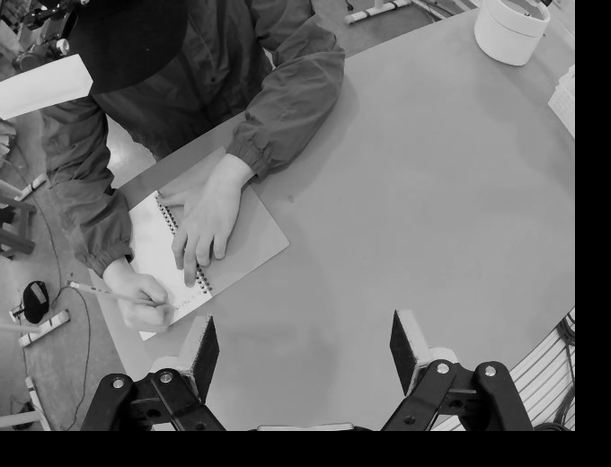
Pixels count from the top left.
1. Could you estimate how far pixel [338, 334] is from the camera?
approx. 42.6 centimetres
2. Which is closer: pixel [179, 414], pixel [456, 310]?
pixel [179, 414]
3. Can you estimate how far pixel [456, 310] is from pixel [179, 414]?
approx. 43.4 centimetres
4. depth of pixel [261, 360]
approx. 43.0 centimetres
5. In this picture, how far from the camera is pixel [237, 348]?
approx. 43.9 centimetres
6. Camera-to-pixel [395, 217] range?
approx. 45.8 centimetres
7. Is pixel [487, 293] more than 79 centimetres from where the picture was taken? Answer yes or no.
no
